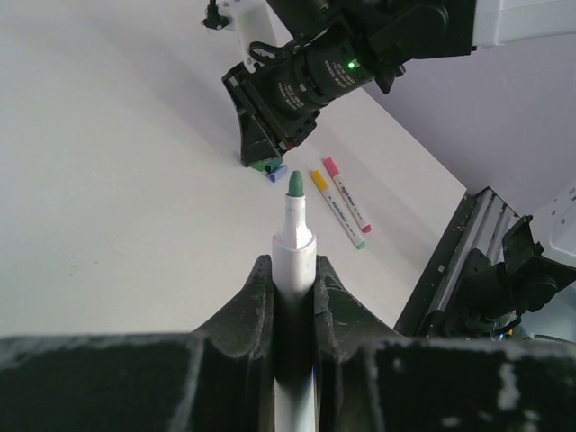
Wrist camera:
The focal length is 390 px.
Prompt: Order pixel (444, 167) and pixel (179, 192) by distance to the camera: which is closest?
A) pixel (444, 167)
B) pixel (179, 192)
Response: B) pixel (179, 192)

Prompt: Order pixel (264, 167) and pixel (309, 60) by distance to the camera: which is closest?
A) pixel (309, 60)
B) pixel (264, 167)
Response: A) pixel (309, 60)

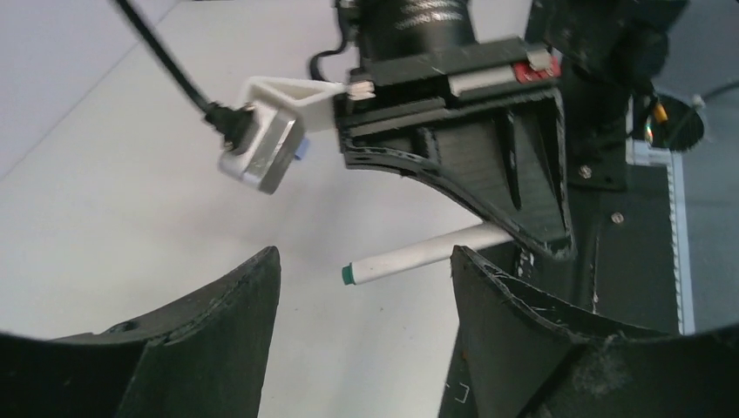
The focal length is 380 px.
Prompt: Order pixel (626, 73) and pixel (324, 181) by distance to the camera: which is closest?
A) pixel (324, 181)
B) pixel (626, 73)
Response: B) pixel (626, 73)

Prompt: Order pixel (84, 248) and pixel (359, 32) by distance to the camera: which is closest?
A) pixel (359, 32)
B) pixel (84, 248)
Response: A) pixel (359, 32)

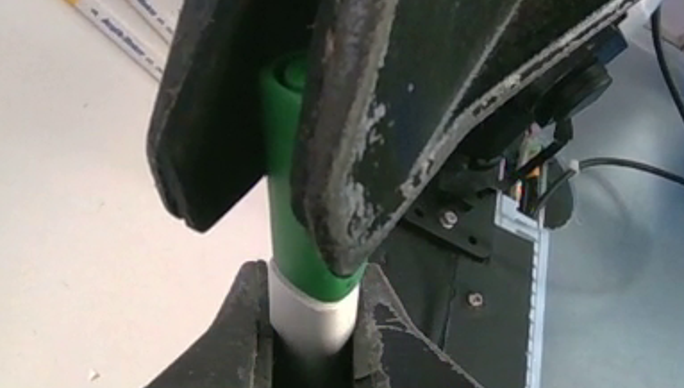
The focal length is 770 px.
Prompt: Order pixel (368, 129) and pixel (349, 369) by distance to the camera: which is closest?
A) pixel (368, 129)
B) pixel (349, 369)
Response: A) pixel (368, 129)

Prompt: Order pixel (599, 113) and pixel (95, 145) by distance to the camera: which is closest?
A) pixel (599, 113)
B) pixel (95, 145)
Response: B) pixel (95, 145)

